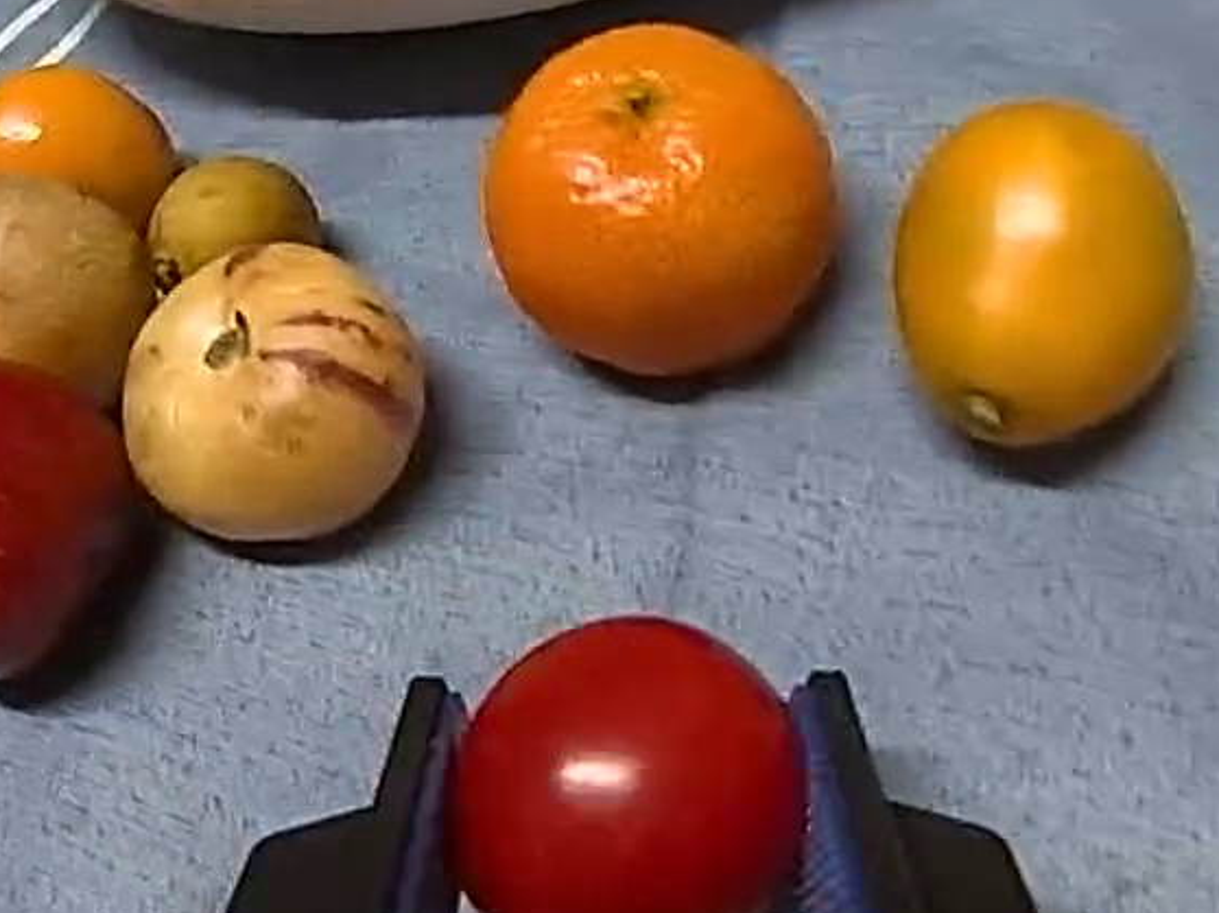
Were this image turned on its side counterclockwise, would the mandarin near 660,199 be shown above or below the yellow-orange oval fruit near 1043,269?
below
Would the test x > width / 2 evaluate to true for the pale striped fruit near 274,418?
no
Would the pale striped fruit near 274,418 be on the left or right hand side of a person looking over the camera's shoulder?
left
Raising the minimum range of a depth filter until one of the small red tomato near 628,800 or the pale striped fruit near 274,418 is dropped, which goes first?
the small red tomato
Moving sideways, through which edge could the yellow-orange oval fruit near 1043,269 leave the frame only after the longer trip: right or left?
left
